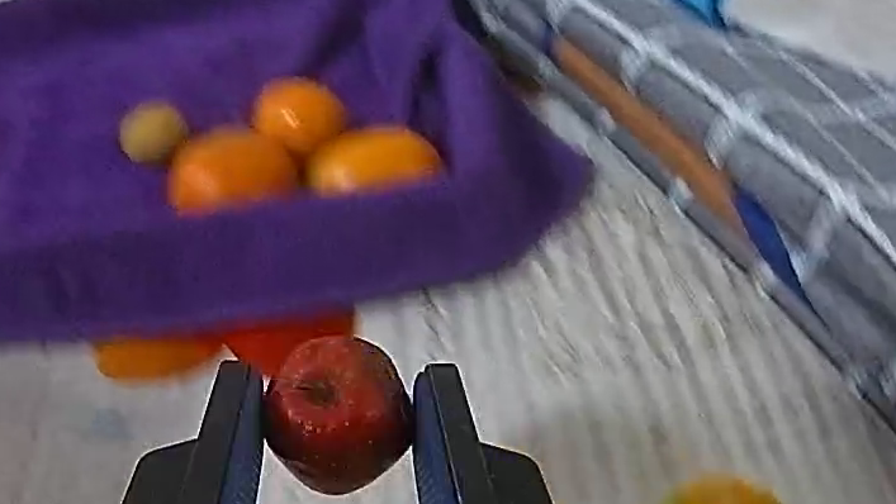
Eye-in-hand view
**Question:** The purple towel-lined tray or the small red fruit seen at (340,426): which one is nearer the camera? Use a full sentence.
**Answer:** Looking at the purple towel-lined tray and the small red fruit seen at (340,426), what sits nearer the lens is the small red fruit.

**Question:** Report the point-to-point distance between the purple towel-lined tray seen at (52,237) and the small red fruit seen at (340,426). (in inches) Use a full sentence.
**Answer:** The segment joining the purple towel-lined tray seen at (52,237) and the small red fruit seen at (340,426) has a length of 5.5 in.

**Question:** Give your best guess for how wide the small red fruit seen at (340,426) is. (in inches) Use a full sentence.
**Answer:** The width of the small red fruit seen at (340,426) is 0.9 in.

